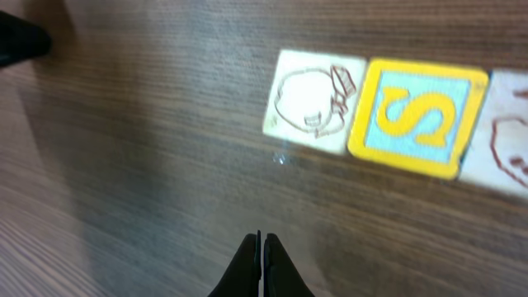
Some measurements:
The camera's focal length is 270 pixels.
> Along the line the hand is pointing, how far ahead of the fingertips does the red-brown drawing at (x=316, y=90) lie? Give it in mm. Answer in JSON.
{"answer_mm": 17}
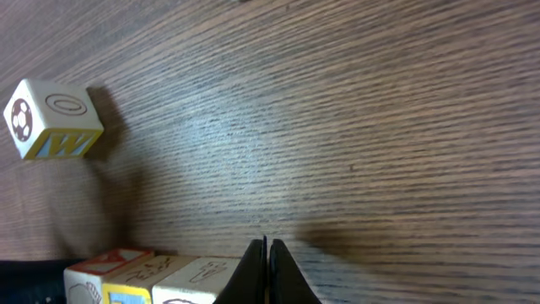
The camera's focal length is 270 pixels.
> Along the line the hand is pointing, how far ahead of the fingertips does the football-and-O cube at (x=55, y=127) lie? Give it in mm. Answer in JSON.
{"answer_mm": 51}
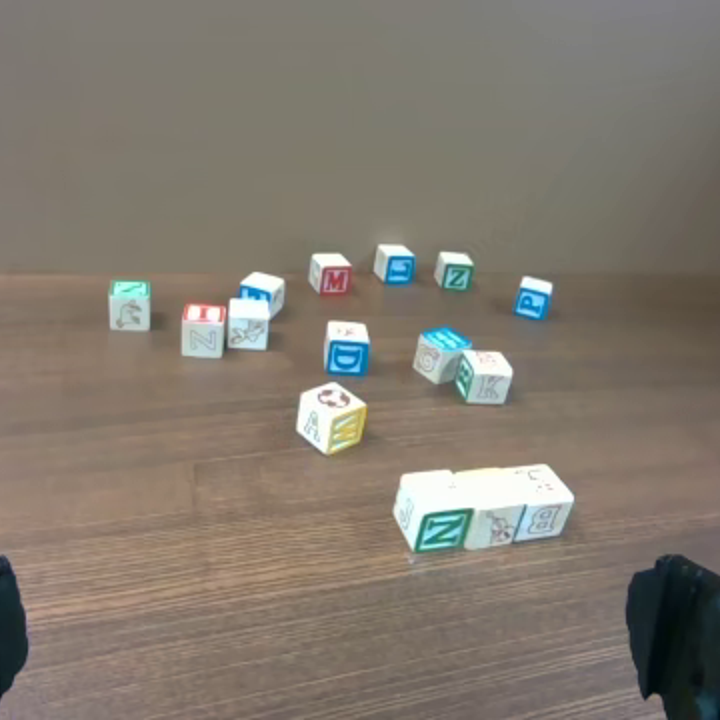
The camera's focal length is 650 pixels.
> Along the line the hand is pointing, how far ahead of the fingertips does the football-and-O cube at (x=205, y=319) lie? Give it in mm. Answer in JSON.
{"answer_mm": 370}
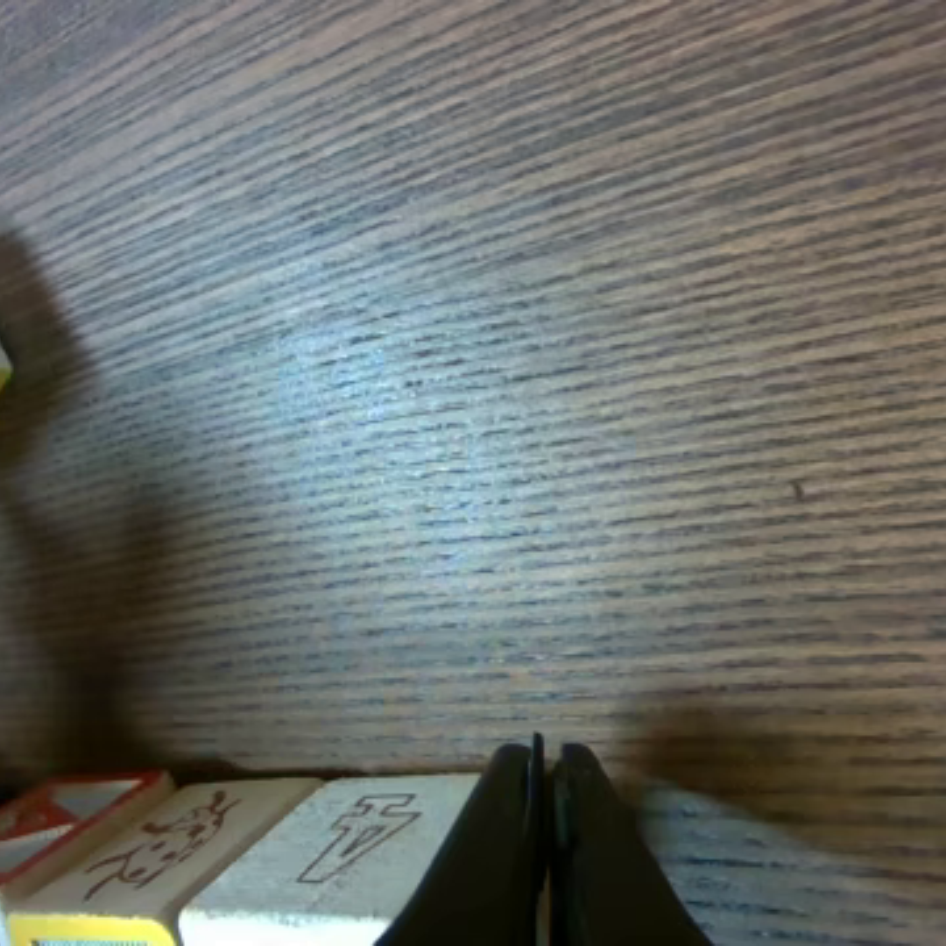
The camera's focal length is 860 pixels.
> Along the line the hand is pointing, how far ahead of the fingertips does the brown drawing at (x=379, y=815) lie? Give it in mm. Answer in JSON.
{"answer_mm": 8}
